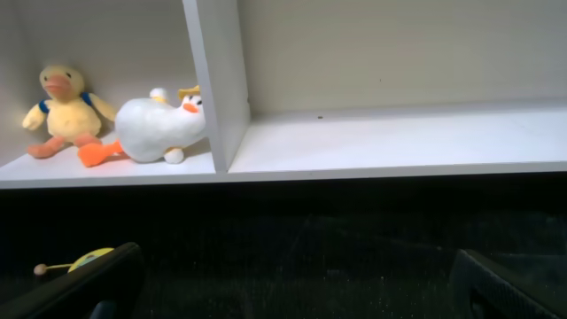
State whether the white divider at (211,14) appears left or right of the gripper. Tell me briefly.
Hmm, left.
From the gripper's perspective, how far above or below its aim is the white divider at (211,14)? Roughly is fine. Tell me briefly.
0.07 m up in the tool frame.
Exercise: find the lateral displacement from the fingertips to the white plush duck at (160,128). Roughly is fine. Tell me briefly.
Should be 0.14 m to the left.
How far would the fingers have to move in a straight line to touch the yellow plush duck at (73,120)? Roughly is fine. Answer in a sentence.
The gap is 0.44 m.
